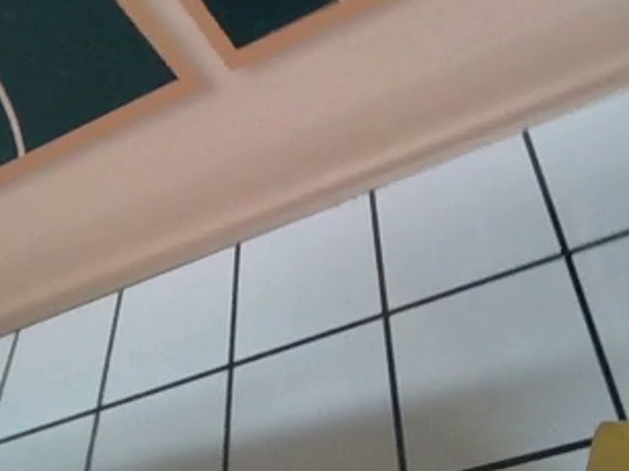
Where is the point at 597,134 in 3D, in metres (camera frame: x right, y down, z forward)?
(0.156, -0.056, 0.457)

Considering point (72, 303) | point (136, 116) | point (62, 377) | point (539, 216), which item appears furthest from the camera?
point (72, 303)

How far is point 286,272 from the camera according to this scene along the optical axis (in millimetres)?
512

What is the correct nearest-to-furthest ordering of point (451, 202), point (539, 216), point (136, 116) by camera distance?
point (539, 216) < point (451, 202) < point (136, 116)

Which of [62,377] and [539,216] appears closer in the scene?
[539,216]

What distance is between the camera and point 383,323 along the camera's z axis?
0.45 m

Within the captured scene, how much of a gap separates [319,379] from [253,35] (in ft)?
0.66

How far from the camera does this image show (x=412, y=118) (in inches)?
20.40

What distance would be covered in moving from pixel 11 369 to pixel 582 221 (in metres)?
0.41

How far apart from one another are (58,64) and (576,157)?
1.021 ft

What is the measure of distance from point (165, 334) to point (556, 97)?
0.29 meters

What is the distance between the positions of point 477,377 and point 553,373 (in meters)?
0.04

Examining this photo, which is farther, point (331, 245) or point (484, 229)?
point (331, 245)

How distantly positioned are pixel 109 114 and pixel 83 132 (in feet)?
0.08

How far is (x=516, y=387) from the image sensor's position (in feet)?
1.27

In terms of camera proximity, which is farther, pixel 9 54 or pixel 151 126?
pixel 151 126

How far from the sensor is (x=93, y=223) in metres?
0.59

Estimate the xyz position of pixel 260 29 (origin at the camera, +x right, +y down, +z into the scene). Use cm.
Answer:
(-3.2, -12.2, 47.4)

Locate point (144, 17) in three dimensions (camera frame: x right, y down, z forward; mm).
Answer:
(-100, -129, 467)

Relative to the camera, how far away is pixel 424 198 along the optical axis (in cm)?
49.3

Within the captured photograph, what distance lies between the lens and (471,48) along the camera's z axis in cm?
48.3

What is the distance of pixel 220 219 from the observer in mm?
575

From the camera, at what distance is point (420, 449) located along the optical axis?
39.3 cm
